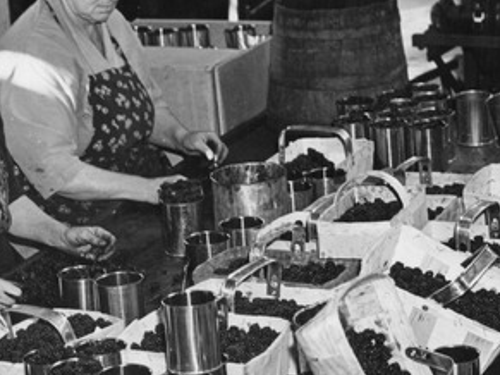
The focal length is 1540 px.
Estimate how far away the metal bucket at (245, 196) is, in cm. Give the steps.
Opposite edges: (211, 192), (287, 192)
True size ~ 18.3 cm
Size in pixels = 287 - 211 = 76 px
Distance from the camera = focal length * true size / size in pixels = 1540 * 18.3 / 76 = 370.8 cm
